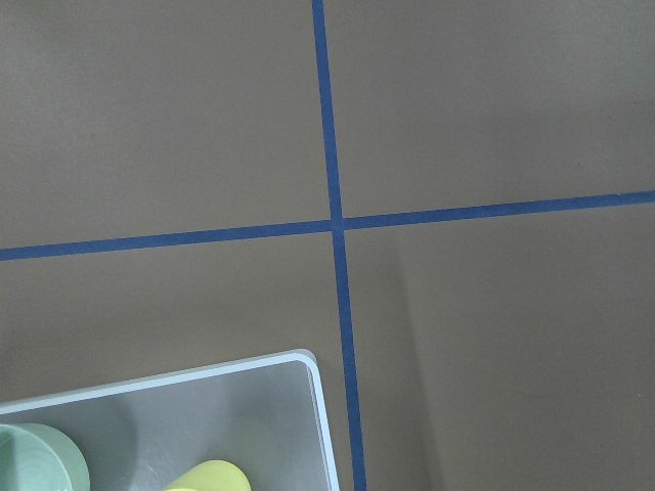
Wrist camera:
Prompt: What depth does the camera see the spot at pixel <455, 313> at?
a) 0.187 meters b) 0.387 meters
Response: b

Prompt: what is distance of the spot at pixel <210, 104> to the camera
a) 0.141 meters b) 0.286 meters c) 0.201 meters d) 0.407 meters
Response: d

Prompt: I'd like the distance from the camera to the spot at pixel <494, 21>.
a) 1.376 meters b) 0.406 meters c) 0.747 meters
Response: b

